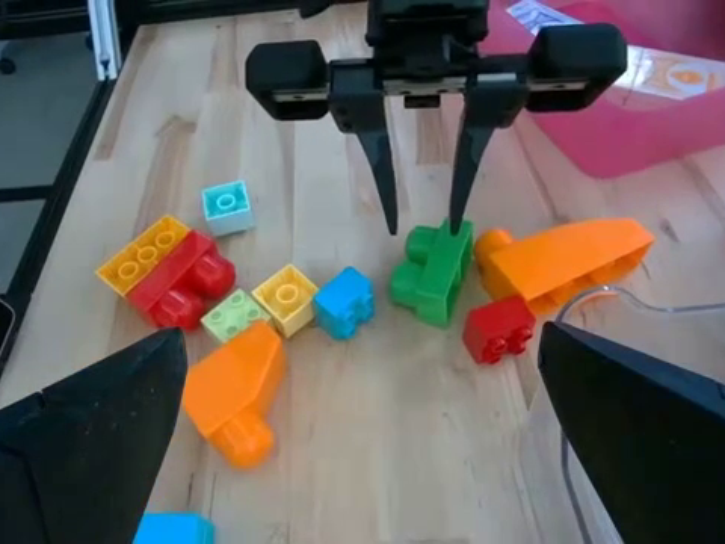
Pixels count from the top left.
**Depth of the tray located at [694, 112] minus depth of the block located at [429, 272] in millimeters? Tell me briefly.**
51 millimetres, approximately.

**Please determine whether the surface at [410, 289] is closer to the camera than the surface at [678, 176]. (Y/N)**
Y.

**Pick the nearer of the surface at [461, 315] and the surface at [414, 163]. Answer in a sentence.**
The surface at [461, 315] is nearer the lens.

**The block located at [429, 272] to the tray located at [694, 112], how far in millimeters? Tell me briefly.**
Around 222 millimetres, point to point.

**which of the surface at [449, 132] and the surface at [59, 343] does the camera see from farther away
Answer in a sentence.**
It would be the surface at [449, 132].

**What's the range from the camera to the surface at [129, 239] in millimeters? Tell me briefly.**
About 359 millimetres from the camera.

